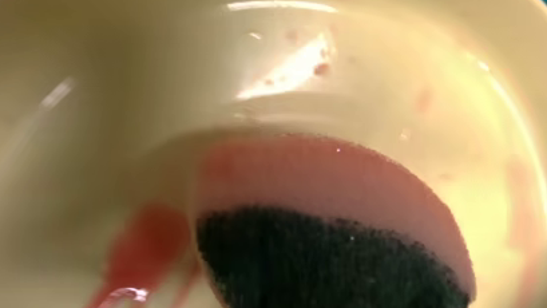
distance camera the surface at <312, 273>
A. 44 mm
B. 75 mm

B

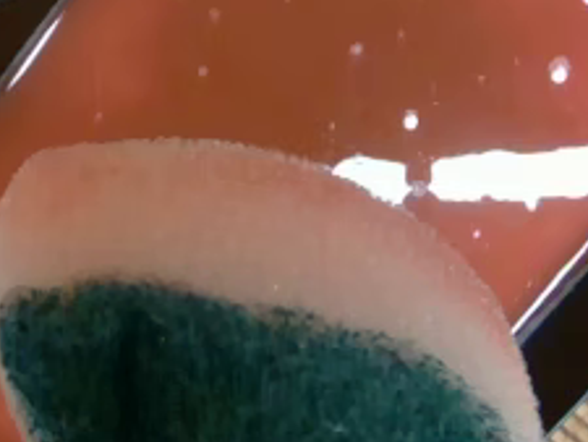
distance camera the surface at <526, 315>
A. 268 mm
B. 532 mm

A

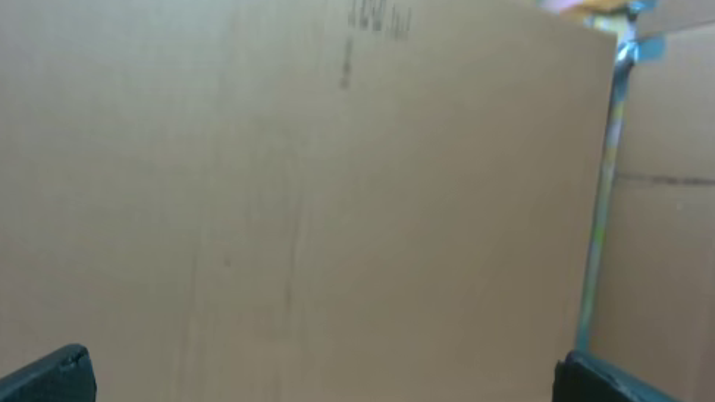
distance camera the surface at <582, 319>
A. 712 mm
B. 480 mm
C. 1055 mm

C

